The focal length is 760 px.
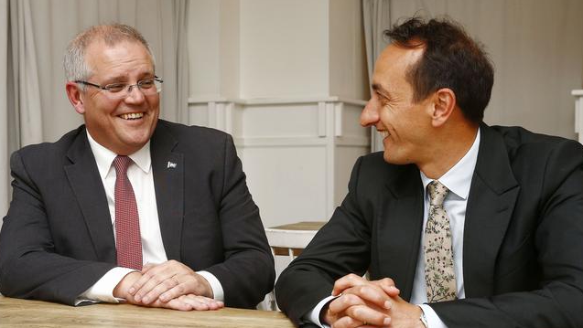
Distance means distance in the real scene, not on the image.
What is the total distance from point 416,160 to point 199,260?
2.62ft

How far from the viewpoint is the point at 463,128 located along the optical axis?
1.99 meters

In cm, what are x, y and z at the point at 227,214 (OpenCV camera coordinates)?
(-21, 16, 246)

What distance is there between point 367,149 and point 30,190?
4.28 meters

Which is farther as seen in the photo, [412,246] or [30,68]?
[30,68]

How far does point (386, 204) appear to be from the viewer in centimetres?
207

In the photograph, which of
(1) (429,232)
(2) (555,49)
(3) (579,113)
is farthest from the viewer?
(2) (555,49)

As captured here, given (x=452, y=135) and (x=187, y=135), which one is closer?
(x=452, y=135)

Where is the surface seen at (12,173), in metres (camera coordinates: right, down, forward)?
(-0.90, 0.03, 2.45)

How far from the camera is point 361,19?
6365 millimetres

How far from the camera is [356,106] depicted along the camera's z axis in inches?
240

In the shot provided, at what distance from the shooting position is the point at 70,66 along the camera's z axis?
2.43m

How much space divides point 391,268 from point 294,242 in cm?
127

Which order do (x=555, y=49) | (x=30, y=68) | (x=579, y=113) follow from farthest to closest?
(x=555, y=49), (x=579, y=113), (x=30, y=68)

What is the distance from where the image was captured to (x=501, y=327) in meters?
1.56

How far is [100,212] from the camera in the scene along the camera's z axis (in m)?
2.33

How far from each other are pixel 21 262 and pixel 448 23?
1.35 m

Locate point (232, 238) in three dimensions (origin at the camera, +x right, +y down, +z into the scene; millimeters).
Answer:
(-188, 237, 2413)

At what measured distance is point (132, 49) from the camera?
2341 millimetres

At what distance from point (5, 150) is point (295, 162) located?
7.68 ft

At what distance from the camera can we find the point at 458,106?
1.96 metres

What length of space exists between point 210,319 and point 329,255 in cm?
50

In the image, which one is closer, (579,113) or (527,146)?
(527,146)
